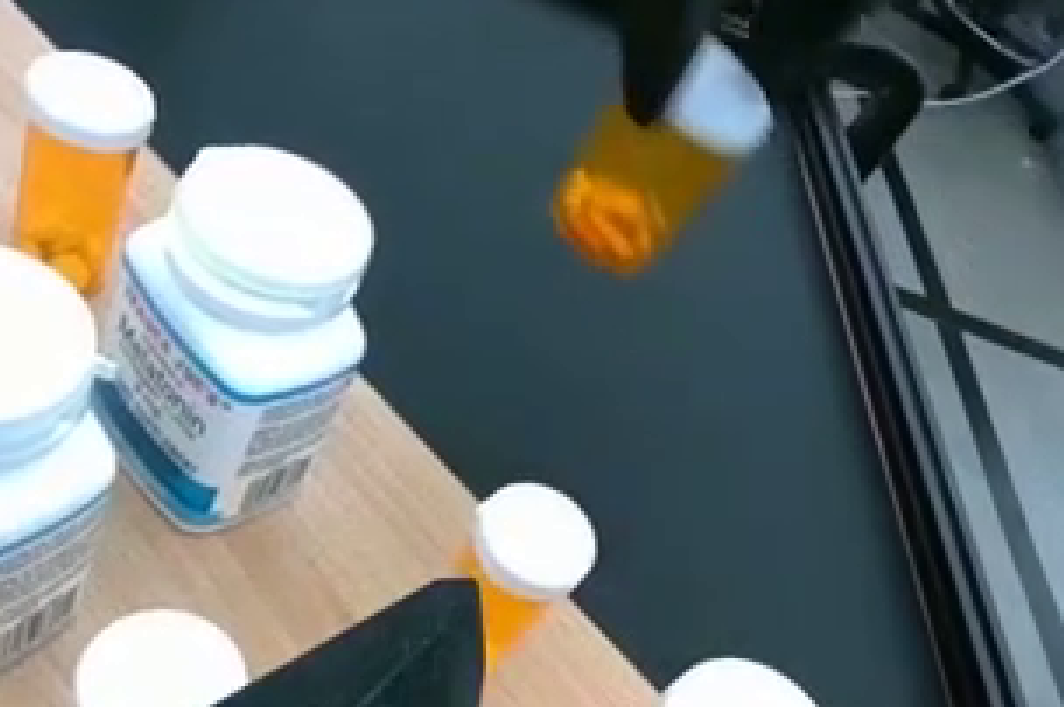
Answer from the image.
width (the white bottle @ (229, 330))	5.4 cm
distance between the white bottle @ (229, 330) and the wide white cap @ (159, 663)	7.5 cm
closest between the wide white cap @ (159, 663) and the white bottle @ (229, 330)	The wide white cap
